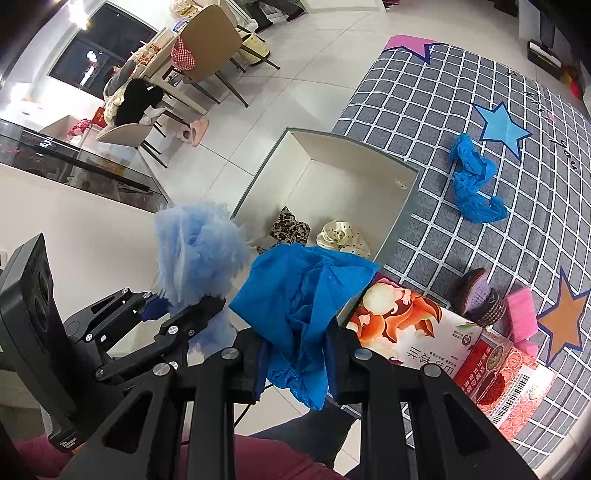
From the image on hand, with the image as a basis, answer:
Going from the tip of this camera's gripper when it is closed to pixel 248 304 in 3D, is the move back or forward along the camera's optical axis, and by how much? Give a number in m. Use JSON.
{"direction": "back", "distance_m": 0.031}

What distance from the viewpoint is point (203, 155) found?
151.0 centimetres

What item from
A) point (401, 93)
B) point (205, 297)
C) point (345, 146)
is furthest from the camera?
point (401, 93)

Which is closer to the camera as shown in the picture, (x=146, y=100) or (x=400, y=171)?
(x=400, y=171)

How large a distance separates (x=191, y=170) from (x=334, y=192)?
5.147 feet

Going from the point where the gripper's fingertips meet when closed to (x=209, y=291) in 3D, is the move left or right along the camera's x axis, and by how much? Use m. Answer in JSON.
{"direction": "left", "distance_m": 0.059}

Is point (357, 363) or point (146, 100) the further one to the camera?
point (146, 100)

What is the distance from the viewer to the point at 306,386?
0.104 metres

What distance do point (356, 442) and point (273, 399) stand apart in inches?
18.22

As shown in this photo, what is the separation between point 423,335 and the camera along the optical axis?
0.210 meters

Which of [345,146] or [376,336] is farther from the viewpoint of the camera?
[345,146]

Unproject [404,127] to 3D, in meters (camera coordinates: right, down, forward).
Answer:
(0.182, -0.213, 0.316)

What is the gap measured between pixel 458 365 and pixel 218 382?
0.832ft

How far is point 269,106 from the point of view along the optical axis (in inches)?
50.49

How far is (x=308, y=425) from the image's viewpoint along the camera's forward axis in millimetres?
361

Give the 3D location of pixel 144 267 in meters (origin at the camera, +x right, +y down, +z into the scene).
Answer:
(-1.045, 0.108, 1.304)

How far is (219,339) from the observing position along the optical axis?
0.563 ft

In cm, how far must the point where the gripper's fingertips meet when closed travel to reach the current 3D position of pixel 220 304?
5.9

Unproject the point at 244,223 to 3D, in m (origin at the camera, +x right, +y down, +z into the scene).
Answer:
(-0.082, -0.044, 0.340)

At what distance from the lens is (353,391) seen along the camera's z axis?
0.063 meters

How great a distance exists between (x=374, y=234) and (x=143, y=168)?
8.926ft

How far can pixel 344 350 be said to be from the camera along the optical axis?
8.0 cm

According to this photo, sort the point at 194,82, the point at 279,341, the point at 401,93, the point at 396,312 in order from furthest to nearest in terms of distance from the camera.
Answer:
the point at 194,82
the point at 401,93
the point at 396,312
the point at 279,341

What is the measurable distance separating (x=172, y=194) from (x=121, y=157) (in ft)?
4.965

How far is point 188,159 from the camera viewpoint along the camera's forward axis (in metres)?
1.606

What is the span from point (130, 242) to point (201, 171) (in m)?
0.711

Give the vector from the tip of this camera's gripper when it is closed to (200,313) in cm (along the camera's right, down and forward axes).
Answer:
(-6.6, 0.5, 1.0)
